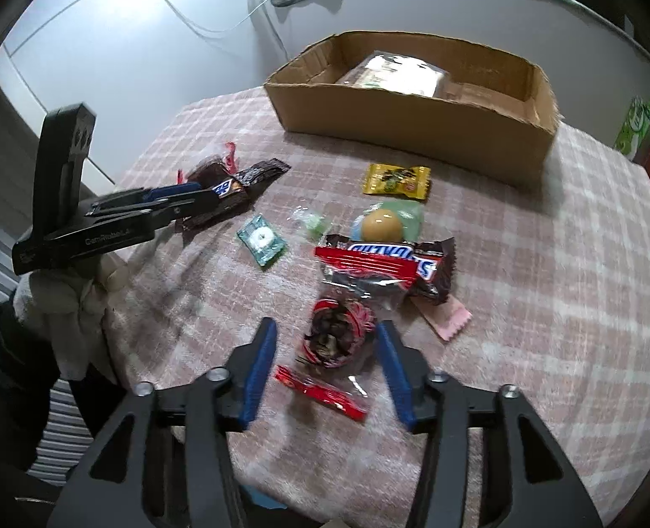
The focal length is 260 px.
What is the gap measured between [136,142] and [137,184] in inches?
5.57

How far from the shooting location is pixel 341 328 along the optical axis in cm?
12.4

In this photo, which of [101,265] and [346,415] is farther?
[101,265]

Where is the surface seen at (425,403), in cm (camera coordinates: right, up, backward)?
(3.2, -4.4, -6.9)

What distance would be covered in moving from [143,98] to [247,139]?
0.326m

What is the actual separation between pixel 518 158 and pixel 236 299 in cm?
22.8

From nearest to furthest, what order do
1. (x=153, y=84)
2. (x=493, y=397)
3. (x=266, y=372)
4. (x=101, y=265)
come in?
(x=493, y=397) → (x=266, y=372) → (x=101, y=265) → (x=153, y=84)

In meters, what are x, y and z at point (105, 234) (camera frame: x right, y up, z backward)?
(-0.131, 0.017, -0.114)

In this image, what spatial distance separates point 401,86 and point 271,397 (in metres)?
0.267

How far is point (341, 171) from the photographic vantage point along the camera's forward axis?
20.9 cm

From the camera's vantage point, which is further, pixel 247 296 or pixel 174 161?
pixel 174 161

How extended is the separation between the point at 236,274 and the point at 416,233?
130 millimetres

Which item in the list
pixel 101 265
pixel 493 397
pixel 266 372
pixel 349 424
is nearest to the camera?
pixel 493 397

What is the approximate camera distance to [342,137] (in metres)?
0.224

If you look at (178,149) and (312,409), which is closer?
(312,409)

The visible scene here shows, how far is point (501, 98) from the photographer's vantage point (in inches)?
7.88

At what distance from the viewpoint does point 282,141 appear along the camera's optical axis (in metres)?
0.248

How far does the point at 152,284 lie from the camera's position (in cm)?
20.4

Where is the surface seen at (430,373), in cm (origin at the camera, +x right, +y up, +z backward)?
(3.6, -3.8, -7.8)

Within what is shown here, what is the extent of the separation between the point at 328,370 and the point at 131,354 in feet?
0.594

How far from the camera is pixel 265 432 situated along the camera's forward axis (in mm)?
131

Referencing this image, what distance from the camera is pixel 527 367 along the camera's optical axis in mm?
107

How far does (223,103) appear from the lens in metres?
0.346
